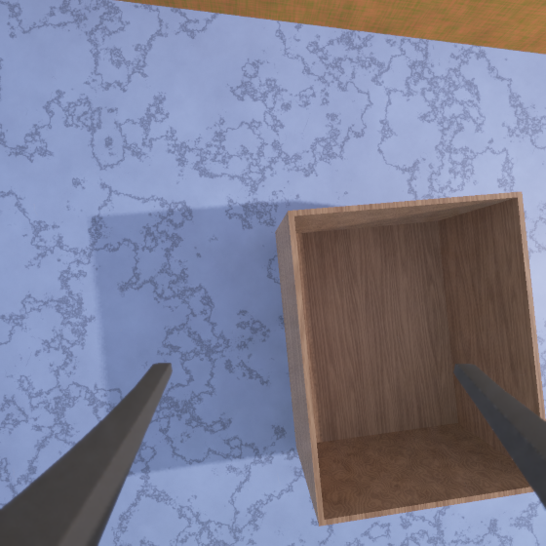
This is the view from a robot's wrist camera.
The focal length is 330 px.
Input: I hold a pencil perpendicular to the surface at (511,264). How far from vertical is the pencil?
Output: 90 degrees.
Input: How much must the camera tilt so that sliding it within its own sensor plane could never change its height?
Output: 5 degrees.
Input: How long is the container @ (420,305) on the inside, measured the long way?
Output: 9.9in.
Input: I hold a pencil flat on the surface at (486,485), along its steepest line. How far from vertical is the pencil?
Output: 0 degrees.
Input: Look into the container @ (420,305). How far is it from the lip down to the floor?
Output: 4.8in.
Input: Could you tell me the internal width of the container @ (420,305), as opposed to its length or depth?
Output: 7.8in.
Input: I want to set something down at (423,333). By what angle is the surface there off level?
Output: 0 degrees.
